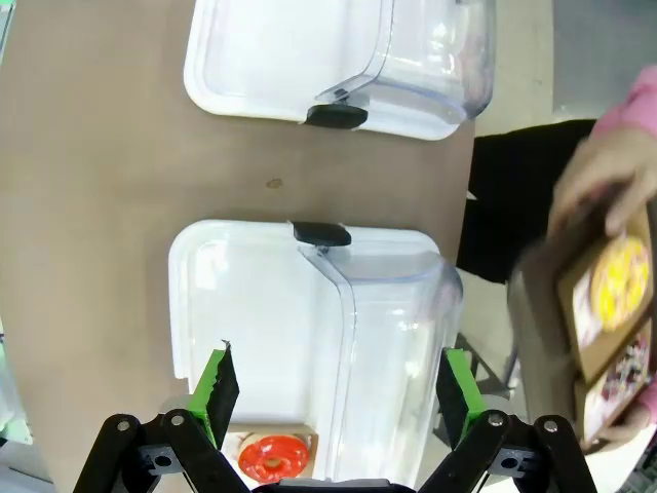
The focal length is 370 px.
The distance between the lens and the surface at 303,237 is 34.5 cm.
The surface at 242,253 has a depth from the camera of 38.5 cm.
The surface at 438,193 sits 43.8 cm from the camera.
